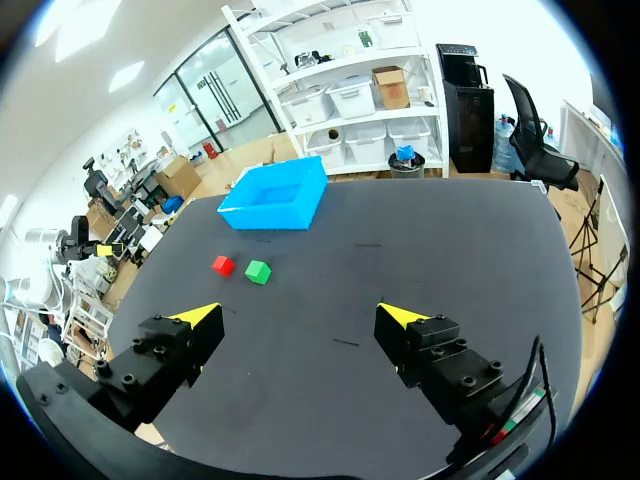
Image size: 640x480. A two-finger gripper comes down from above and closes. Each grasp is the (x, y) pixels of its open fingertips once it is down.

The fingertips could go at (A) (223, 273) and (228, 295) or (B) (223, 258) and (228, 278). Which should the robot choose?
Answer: B

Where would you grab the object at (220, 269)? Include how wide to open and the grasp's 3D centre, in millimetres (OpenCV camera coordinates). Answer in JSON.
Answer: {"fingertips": [[211, 270], [240, 260]], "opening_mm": 82, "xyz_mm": [-177, 69, 427]}

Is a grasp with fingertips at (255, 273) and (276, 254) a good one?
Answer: No

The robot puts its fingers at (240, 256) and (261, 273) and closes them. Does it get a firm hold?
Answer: No

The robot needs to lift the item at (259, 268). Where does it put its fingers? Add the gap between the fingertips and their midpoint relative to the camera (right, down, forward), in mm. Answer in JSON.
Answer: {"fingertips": [[249, 283], [270, 264]], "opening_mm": 54, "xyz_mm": [-88, 74, 375]}

